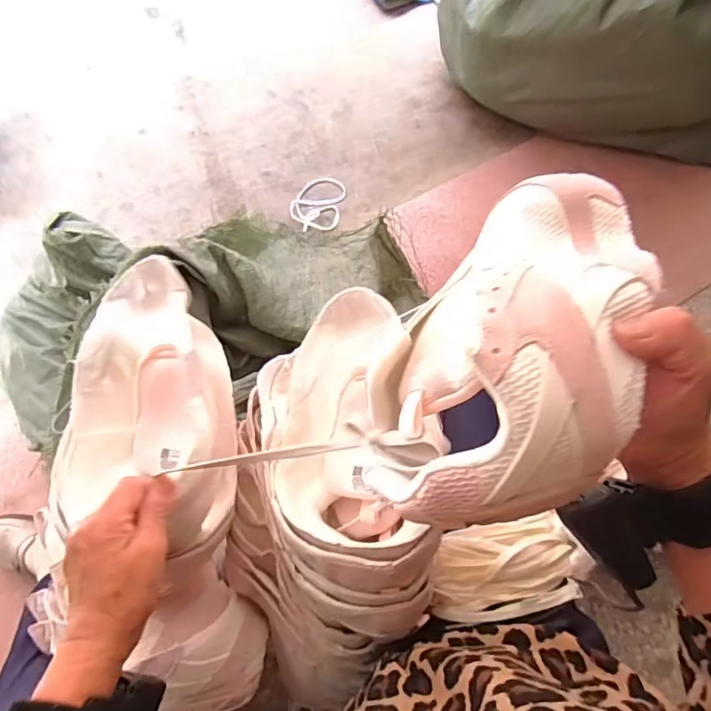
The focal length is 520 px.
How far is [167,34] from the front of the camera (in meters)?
1.465

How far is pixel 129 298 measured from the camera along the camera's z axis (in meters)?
0.470

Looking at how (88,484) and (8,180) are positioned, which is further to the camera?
(8,180)

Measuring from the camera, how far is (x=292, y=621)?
1.531ft

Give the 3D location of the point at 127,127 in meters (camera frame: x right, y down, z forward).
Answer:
(-0.569, -0.567, 1.319)

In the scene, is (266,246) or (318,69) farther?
(318,69)

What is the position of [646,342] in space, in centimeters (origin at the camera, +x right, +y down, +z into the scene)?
(13.0, -0.5, 23.2)

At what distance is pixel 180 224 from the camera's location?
116.5 centimetres

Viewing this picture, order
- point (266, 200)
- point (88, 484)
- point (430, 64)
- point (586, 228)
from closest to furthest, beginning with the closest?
point (586, 228), point (88, 484), point (266, 200), point (430, 64)

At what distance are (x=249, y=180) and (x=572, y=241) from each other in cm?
104.4

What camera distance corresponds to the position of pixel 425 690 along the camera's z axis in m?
0.366

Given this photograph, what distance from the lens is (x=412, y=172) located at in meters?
1.234

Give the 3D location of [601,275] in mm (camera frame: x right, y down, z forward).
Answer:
(120, -39, 255)

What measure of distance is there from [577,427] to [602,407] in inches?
0.58

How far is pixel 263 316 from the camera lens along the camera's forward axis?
76.0 cm

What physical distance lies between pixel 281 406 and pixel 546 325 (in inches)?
11.90

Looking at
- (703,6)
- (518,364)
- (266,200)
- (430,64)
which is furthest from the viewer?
(430,64)

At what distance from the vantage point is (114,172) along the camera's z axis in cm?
127.1

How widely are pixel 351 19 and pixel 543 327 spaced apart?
1620mm

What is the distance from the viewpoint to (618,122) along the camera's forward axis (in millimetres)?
1139

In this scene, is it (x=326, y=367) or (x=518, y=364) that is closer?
(x=518, y=364)

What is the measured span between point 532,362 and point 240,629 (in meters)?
0.404

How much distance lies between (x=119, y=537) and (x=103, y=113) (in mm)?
1388
